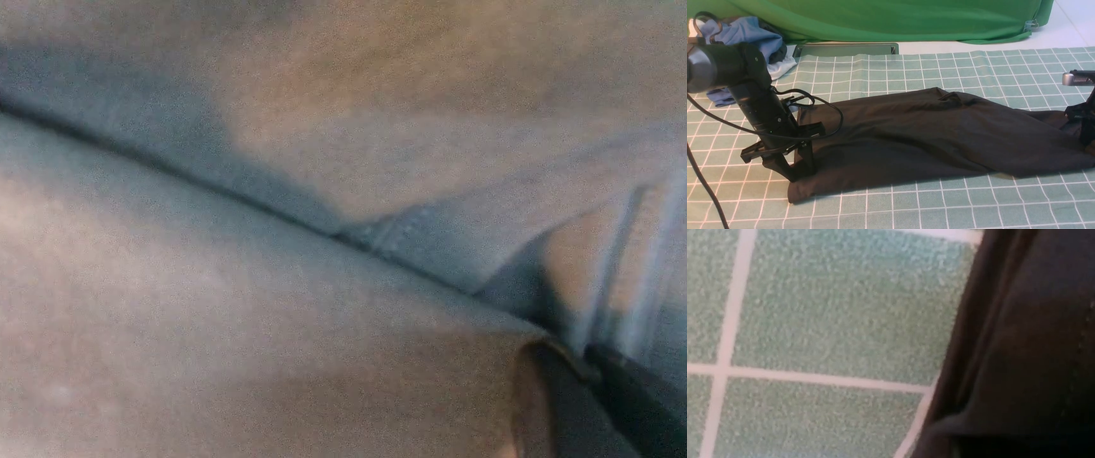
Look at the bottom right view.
Operator: What's the depth to the surface at <761, 415>? In centimetres, please.
Robot: About 11.6 centimeters.
Operator: distance camera the surface at <950, 253>
In centimetres, please.
Robot: About 10.1 centimeters.
Operator: How far away from the viewer does the surface at <1061, 255> sit? In centimetres, please.
Robot: About 9.9 centimeters.
Operator: What's the camera depth reading for the surface at <863, 262>? In centimetres, please.
Robot: About 9.7 centimeters.
Operator: Estimate how far from the lens the surface at <1029, 368> is. In centimetres, please.
Robot: About 11.1 centimeters.
Operator: how far apart the surface at <761, 415> and the surface at <950, 253>
In centimetres, please.
Robot: About 5.3 centimeters.
